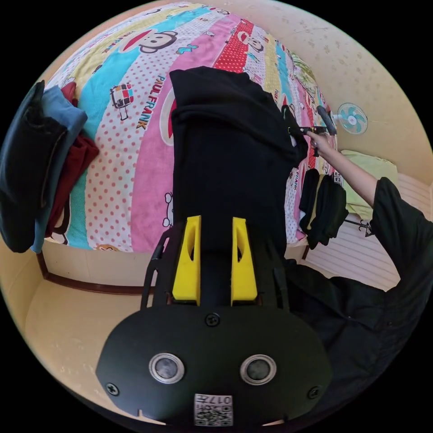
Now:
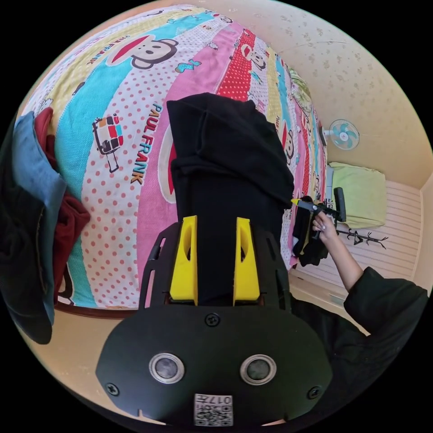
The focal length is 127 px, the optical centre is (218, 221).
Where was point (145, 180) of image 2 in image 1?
[148, 126]
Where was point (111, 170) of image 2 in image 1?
[121, 119]
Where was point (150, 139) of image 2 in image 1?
[155, 98]
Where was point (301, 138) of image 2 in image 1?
[305, 115]
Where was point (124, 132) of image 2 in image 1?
[134, 94]
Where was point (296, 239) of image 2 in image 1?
[303, 213]
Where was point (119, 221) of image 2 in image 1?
[122, 156]
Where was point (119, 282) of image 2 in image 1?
[112, 214]
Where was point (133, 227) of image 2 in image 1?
[134, 162]
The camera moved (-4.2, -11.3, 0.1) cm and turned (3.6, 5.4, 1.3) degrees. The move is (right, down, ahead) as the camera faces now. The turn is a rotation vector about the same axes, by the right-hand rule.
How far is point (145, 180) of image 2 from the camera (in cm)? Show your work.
Match in image 1: (148, 126)
Lens distortion: too large to triangulate
Depth by eye ~ 20.0 cm
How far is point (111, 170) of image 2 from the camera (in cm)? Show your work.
Match in image 1: (121, 119)
Lens distortion: too large to triangulate
Depth by eye ~ 15.7 cm
